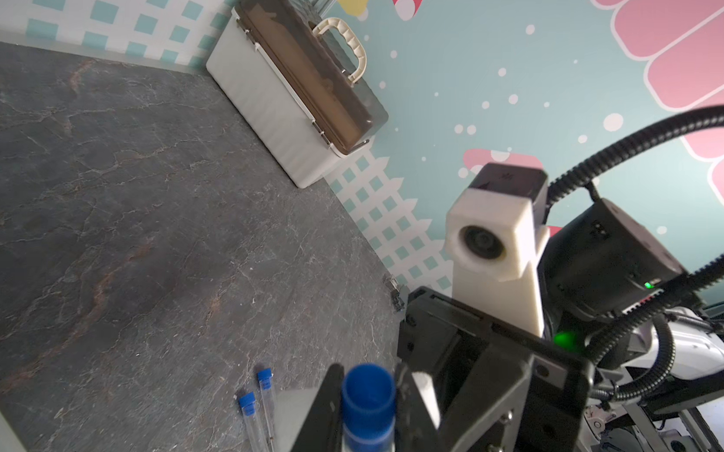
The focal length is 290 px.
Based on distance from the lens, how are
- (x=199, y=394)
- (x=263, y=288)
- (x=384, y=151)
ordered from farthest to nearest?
1. (x=384, y=151)
2. (x=263, y=288)
3. (x=199, y=394)

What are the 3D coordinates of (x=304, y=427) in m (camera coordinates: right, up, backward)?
(-0.013, -0.044, -0.070)

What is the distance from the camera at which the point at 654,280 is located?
0.170m

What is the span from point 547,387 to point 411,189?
0.597m

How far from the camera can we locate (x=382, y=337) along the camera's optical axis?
599 millimetres

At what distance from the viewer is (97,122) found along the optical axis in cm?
37.0

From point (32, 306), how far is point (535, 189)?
0.383m

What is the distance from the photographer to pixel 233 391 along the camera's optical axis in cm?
33.8

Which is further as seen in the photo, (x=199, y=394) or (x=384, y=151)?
(x=384, y=151)

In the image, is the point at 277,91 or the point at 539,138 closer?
the point at 277,91

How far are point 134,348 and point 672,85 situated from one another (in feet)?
2.874

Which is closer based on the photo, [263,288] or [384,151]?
[263,288]

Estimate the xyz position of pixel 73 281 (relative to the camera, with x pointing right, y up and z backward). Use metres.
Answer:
(-0.271, -0.048, -0.279)

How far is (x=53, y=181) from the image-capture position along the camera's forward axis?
304 millimetres

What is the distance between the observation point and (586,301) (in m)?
0.195

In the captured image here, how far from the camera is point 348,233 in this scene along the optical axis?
703 mm

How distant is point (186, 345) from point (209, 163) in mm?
272

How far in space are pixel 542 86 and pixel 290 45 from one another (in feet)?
1.627

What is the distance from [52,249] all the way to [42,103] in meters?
0.177

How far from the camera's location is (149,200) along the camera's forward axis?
372 mm

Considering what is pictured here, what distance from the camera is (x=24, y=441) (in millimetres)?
217

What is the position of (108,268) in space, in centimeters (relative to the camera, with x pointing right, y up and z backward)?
(-26.2, -4.0, -30.5)

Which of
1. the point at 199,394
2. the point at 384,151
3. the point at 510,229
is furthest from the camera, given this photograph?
the point at 384,151
